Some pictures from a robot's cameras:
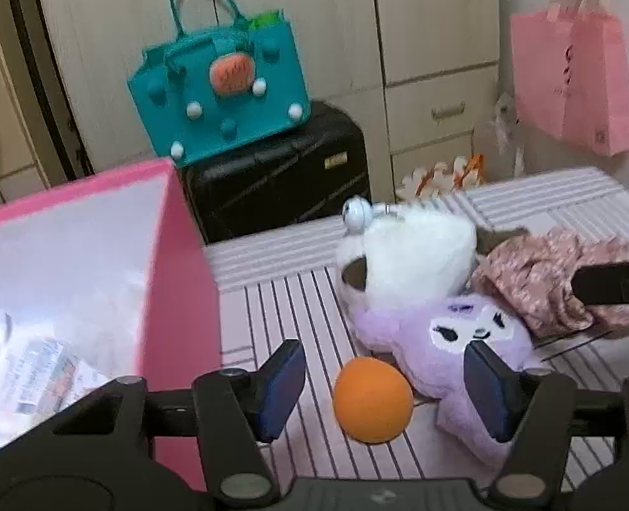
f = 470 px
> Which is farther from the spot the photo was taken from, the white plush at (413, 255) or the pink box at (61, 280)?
the pink box
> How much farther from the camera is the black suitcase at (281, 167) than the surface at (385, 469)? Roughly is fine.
0.64 m
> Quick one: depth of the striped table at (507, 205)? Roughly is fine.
0.38 m
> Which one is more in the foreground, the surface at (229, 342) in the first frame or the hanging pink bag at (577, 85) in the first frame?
the surface at (229, 342) in the first frame
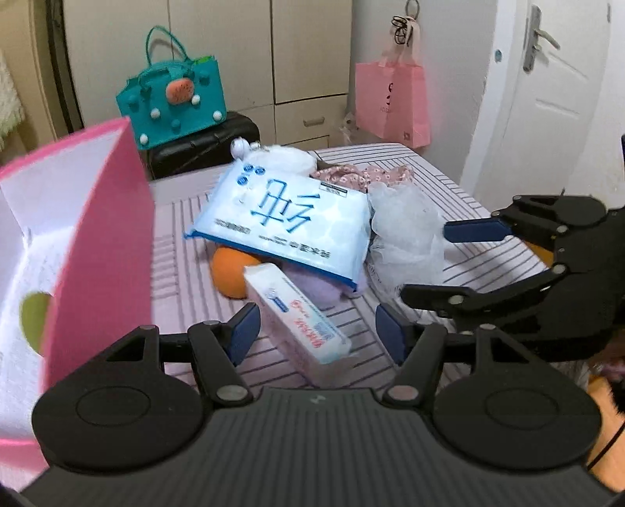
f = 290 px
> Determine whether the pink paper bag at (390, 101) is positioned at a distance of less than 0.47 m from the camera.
no
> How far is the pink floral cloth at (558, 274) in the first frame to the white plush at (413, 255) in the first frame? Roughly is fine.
0.08 m
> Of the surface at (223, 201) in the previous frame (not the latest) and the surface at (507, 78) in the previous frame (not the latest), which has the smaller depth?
the surface at (223, 201) in the previous frame (not the latest)
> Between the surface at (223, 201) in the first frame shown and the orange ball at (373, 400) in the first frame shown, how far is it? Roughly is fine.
0.69 m
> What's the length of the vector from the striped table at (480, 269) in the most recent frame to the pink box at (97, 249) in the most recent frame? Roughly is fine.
0.30 m
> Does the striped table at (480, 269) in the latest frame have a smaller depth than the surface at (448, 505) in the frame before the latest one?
no
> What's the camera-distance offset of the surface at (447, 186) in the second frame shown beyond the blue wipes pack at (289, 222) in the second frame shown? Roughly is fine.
0.14 m
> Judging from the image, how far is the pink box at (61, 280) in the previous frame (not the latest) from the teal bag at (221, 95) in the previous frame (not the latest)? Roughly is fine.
0.53 m
